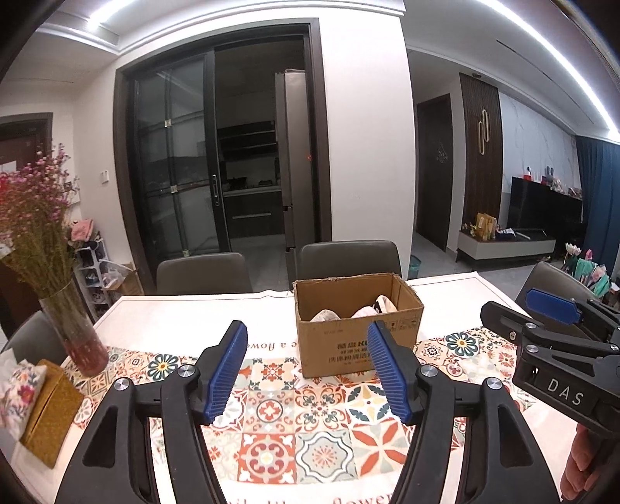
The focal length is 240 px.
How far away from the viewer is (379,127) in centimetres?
128.3

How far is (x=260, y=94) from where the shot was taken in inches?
111.04

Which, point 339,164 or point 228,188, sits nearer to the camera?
point 339,164

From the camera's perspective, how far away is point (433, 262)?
100.68 inches

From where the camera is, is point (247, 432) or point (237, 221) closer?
point (247, 432)

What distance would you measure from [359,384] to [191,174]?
5.312ft

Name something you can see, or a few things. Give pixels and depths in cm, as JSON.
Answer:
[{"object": "table", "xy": [174, 321], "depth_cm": 62.4}]

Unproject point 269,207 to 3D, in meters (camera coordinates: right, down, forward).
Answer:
(-0.548, -0.813, 3.365)

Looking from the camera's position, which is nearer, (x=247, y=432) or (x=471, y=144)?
(x=247, y=432)

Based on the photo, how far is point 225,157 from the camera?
329.0 centimetres

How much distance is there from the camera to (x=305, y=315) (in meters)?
0.542

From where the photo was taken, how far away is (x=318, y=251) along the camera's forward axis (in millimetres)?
837

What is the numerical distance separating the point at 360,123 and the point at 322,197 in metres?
0.548

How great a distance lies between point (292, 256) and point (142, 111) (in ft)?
5.659

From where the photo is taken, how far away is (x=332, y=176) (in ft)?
4.633

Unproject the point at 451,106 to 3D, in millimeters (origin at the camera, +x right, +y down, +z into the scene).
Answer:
(1739, -1900, 2008)

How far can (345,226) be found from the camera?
1552 mm

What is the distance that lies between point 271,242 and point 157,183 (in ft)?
6.856
